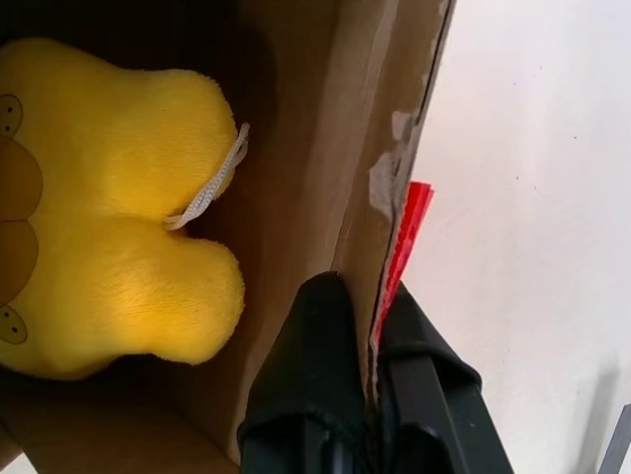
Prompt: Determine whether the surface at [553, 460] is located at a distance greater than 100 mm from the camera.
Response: Yes

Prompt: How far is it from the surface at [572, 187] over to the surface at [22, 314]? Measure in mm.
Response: 213

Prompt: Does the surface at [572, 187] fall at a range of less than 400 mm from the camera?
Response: Yes

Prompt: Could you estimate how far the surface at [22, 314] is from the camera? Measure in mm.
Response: 116

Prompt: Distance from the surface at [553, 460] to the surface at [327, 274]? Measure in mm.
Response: 177

